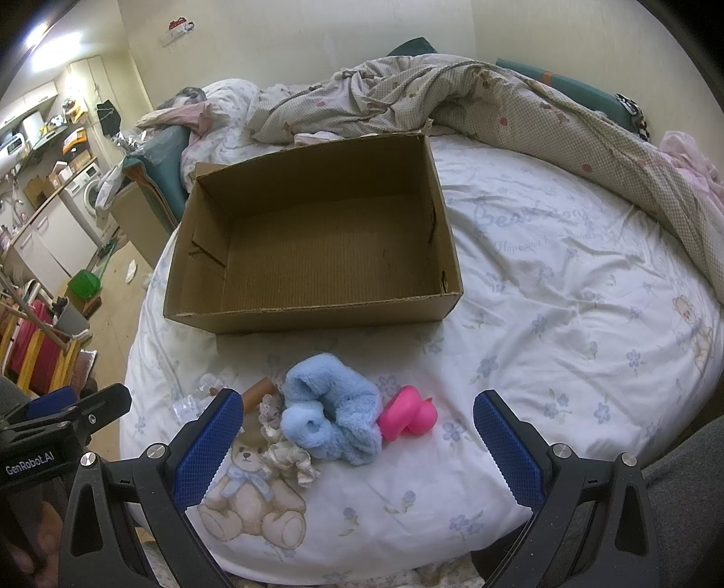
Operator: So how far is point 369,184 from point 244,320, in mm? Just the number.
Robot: 225
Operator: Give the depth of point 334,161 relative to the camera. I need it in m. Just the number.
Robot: 0.285
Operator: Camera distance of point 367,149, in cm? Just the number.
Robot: 27.0
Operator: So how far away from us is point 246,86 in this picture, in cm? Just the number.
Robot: 92.0
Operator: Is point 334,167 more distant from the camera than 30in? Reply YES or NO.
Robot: NO
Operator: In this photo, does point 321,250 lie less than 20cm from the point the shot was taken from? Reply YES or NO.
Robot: NO
